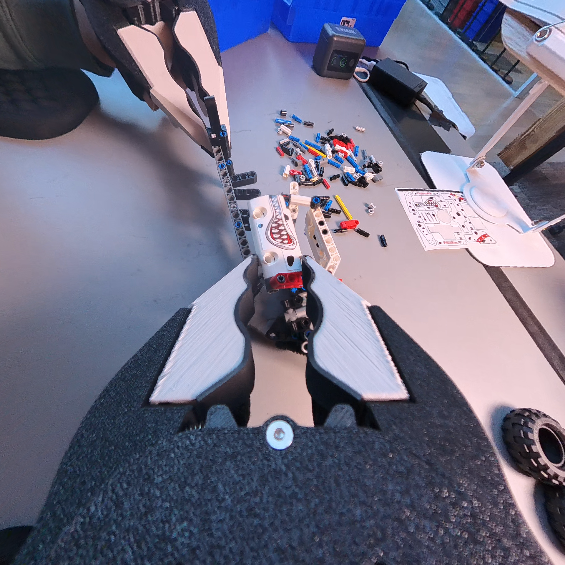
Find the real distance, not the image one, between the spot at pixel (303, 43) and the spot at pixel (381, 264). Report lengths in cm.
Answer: 51.5
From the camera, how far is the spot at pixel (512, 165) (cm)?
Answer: 191.8
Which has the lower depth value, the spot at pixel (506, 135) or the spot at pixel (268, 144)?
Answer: spot at pixel (268, 144)
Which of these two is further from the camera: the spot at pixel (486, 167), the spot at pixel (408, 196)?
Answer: spot at pixel (486, 167)
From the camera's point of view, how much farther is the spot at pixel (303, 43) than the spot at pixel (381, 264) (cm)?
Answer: 20.5
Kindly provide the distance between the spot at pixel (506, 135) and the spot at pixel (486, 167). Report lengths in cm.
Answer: 276.9
